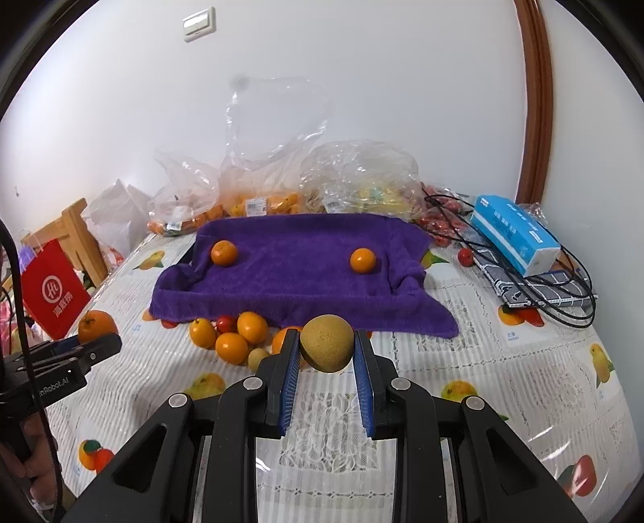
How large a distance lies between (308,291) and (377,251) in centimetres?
12.8

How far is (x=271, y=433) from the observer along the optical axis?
0.206ft

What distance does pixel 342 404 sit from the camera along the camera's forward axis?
0.199 metres

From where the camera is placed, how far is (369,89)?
1.370 feet

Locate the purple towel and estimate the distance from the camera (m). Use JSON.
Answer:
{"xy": [298, 278], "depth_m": 0.334}

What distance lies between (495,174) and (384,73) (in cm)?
36.4

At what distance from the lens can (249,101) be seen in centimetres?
31.9

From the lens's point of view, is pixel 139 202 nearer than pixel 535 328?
No

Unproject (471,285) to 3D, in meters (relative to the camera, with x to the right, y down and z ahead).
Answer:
(0.199, 0.016, 0.300)

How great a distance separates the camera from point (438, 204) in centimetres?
41.6

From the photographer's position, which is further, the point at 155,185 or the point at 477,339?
the point at 155,185

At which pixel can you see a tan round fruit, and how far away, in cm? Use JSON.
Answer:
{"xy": [327, 348], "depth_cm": 10.5}

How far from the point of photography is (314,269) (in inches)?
13.74

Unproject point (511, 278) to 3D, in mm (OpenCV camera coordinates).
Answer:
(260, 6, 280)

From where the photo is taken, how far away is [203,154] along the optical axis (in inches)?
20.78

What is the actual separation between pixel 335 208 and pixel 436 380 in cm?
33.5

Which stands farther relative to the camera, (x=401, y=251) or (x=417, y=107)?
(x=417, y=107)

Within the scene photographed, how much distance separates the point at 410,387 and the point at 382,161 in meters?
0.288

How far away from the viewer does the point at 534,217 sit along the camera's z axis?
409 millimetres
